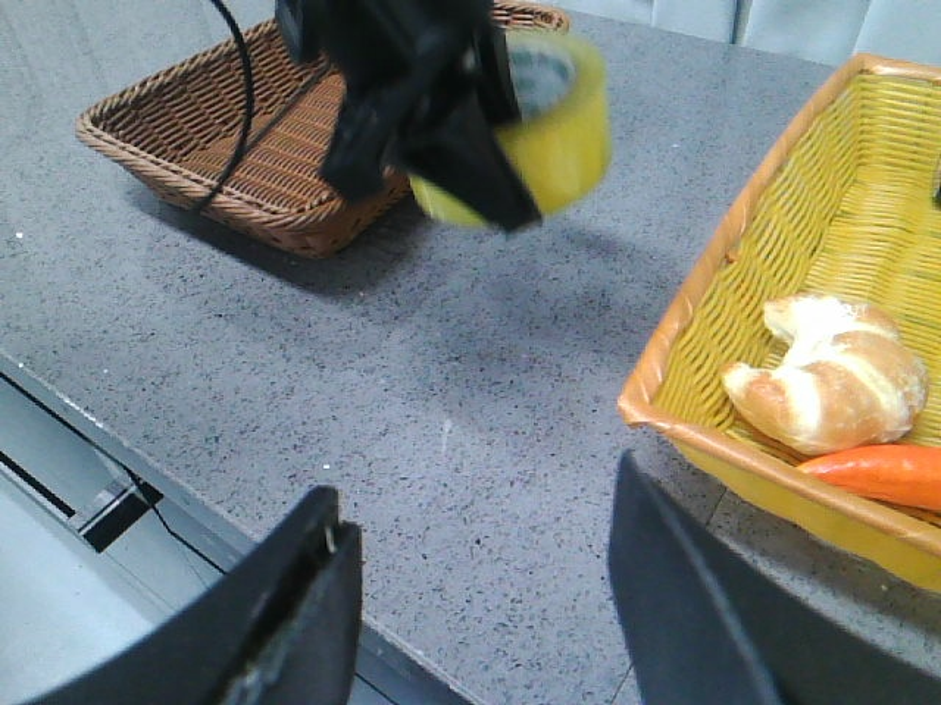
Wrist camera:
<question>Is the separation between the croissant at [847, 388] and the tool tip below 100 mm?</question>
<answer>No</answer>
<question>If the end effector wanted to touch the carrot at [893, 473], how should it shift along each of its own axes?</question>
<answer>Right: 179 mm; down: 95 mm; forward: 177 mm</answer>
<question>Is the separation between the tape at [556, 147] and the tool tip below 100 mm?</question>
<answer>No</answer>
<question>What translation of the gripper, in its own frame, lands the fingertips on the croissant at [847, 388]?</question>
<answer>Right: 166 mm; down: 66 mm; forward: 201 mm</answer>
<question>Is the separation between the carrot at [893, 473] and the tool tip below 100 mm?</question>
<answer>No</answer>
